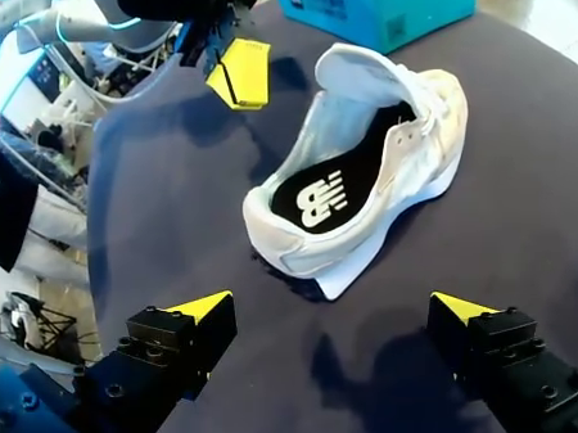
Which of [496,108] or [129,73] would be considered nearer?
[496,108]

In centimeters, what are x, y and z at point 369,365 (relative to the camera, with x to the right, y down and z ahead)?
(6.6, 13.4, 20.7)

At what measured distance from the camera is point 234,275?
29.2 cm

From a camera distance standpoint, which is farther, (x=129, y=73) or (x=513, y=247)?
(x=129, y=73)

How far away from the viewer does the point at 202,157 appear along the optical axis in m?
0.40

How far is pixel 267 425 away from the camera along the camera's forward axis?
210mm

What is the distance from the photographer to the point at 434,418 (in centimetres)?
16.2

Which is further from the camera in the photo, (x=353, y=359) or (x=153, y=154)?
(x=153, y=154)

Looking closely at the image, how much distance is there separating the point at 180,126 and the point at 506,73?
0.58m

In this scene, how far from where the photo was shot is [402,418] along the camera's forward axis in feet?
0.57

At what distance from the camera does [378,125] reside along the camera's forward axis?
0.24 meters

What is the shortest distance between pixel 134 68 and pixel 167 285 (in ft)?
8.85

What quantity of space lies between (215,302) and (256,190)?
9.9 centimetres

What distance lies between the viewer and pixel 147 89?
0.64 meters

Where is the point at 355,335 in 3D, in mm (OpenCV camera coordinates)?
(56, 109, 223)

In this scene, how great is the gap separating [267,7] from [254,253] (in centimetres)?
74.7

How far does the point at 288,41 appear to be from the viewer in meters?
0.48
